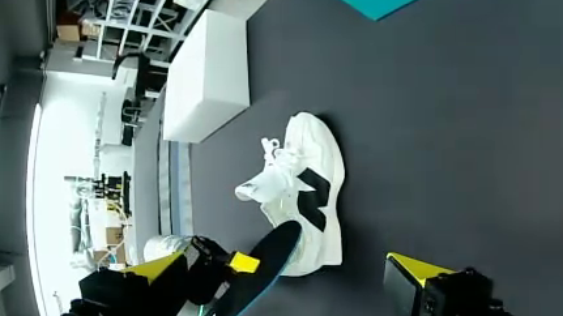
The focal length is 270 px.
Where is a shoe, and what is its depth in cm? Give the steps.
Location: (298, 186)
Edges: (269, 140), (341, 261)
Apparent size = sqrt((341 - 269)^2 + (261 - 140)^2) = 141 px
Actual size: about 25.0 cm
Distance from the camera = focal length * actual size / apparent size = 270 * 25.0 / 141 = 47.9 cm
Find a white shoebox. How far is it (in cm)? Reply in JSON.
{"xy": [208, 90], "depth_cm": 64.8}
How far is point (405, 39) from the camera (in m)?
0.383
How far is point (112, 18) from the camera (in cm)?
303.4
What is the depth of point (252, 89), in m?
0.727
